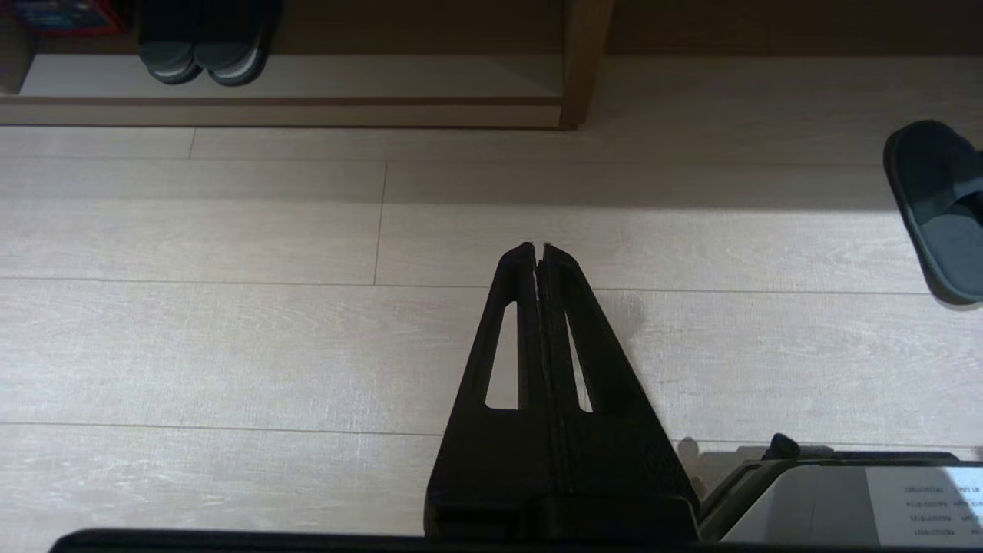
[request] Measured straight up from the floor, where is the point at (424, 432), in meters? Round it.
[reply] 0.00 m
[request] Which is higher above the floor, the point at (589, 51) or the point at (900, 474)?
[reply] the point at (900, 474)
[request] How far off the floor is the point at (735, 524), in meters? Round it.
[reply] 0.24 m
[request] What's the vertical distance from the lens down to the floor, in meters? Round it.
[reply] 0.66 m
